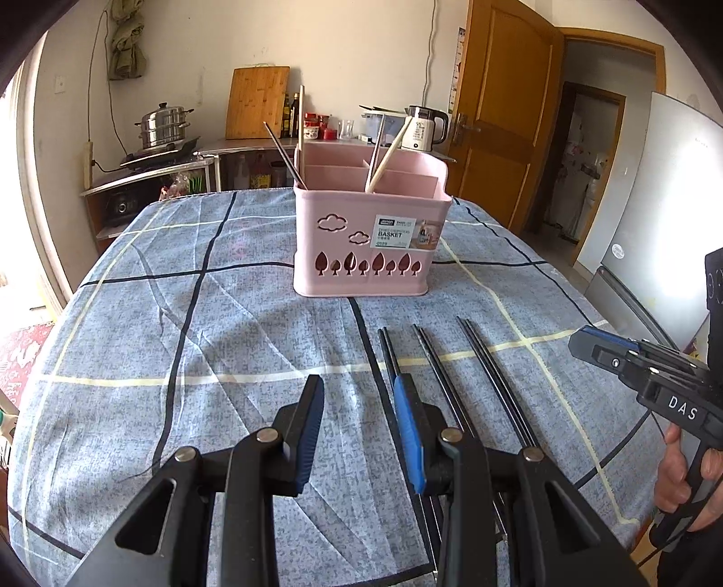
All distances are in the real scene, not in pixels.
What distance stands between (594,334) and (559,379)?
0.356 feet

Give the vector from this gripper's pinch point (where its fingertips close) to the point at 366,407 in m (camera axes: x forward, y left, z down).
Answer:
(0.058, -0.007, 0.034)

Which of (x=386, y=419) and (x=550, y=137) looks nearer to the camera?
(x=386, y=419)

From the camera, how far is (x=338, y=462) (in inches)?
6.15

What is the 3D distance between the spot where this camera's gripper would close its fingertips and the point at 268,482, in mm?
74

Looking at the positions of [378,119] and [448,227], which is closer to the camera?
[448,227]

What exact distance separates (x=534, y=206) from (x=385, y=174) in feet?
10.594

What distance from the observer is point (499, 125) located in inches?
45.75

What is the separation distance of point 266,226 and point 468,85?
140.0cm

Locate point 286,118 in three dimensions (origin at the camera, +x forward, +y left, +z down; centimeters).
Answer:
(119.6, 37.8, -103.4)

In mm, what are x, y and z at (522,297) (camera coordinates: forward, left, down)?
(315, -213, -17)

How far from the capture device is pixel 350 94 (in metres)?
1.219

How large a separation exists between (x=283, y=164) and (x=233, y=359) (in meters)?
1.413

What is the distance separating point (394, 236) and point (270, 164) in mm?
1349

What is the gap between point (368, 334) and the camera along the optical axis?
0.243 metres

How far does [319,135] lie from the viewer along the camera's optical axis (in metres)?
1.258

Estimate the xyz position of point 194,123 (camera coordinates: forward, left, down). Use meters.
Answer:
(1.085, 0.905, -1.043)

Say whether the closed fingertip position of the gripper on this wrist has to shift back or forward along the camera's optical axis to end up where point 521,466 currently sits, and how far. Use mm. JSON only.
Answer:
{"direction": "back", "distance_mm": 73}

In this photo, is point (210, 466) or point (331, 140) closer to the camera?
point (210, 466)

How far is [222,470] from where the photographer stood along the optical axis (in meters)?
0.062

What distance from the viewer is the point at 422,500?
0.457 ft

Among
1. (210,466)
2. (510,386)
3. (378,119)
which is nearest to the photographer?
(210,466)

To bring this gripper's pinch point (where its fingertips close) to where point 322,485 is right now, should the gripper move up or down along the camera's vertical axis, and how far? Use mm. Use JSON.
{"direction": "down", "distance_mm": 70}

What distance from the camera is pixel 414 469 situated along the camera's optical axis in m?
0.070

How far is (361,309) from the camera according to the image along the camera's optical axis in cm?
26.8

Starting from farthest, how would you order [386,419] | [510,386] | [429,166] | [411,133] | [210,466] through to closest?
[411,133] > [429,166] > [510,386] > [386,419] > [210,466]

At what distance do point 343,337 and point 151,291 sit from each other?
22.5 centimetres
